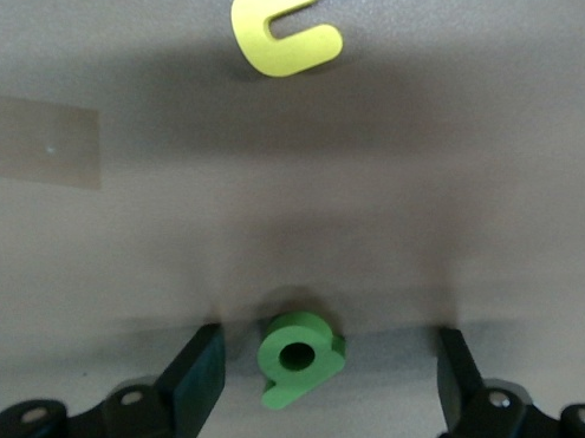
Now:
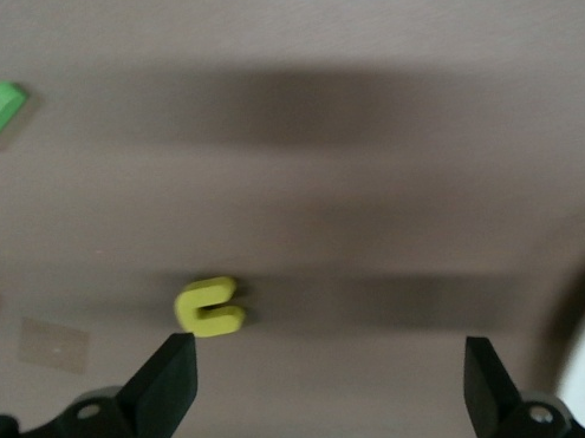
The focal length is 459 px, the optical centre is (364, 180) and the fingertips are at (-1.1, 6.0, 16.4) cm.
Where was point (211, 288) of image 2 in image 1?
out of view
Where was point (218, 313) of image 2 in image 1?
[304, 30]
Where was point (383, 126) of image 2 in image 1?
out of view
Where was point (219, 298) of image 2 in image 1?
out of view
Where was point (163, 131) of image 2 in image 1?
out of view
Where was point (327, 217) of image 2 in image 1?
out of view
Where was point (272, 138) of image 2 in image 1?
out of view
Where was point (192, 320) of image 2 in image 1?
[262, 41]
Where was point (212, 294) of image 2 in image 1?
out of view
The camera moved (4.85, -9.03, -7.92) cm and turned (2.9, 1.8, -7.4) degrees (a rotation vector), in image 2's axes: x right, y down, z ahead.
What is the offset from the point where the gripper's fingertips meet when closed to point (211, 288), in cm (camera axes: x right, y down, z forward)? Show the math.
Same point in image 1: out of view, so can't triangulate
Depth ≈ 18.8 cm
Right of the camera = (x − centre x) × depth ÷ focal length = (211 − 364) × 18.8 ÷ 459 = -6.3 cm
Down from the camera = (y − centre y) × depth ÷ focal length = (288 − 180) × 18.8 ÷ 459 = 4.4 cm
Offset = (right, down, depth) − fingertips = (-6.3, 4.4, 18.8) − (-1.1, 6.0, 16.4) = (-5.2, -1.6, 2.4) cm
Between the fingers? no
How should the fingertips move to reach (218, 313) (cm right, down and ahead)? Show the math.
Same point in image 1: (304, 30)
Lens distortion: small
With the camera's turn undone = (304, 30) rotated by (-2.9, -1.8, 7.4) degrees = (308, 47)
Parallax in y = 47 − 313 = -266 px
Pixels from centre = 47 − 180 = -133 px
Depth = (focal length × move down − pixels from centre × move ahead) ÷ parallax = (459 × (-9.03) − (-133) × (-7.92)) ÷ (-266) = (-4144.77 − 1053.36) ÷ (-266) = -5198.13 ÷ (-266) = 19.5 cm
Right of the camera = (x − centre x) × depth ÷ focal length = (218 − 364) × 19.5 ÷ 459 = -6.2 cm
Down from the camera = (y − centre y) × depth ÷ focal length = (313 − 180) × 19.5 ÷ 459 = 5.7 cm
Offset = (right, down, depth) − fingertips = (-6.2, 5.7, 19.5) − (-1.1, 6.0, 16.4) = (-5.1, -0.3, 3.1) cm
Between the fingers? no
